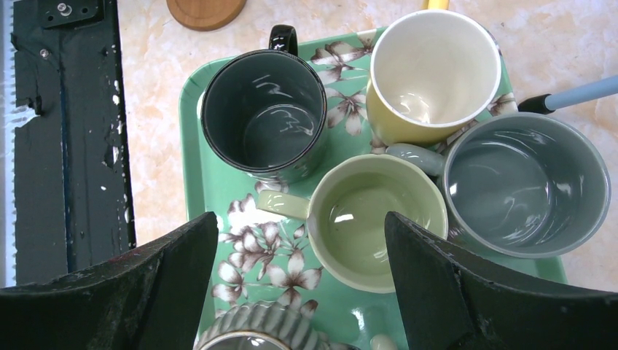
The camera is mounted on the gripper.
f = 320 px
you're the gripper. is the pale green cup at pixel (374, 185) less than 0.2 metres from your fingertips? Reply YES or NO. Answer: YES.
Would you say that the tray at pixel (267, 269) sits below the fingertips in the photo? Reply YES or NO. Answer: YES.
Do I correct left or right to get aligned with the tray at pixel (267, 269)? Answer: From what I can see, left.
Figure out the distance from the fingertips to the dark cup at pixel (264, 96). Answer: About 0.159 metres.
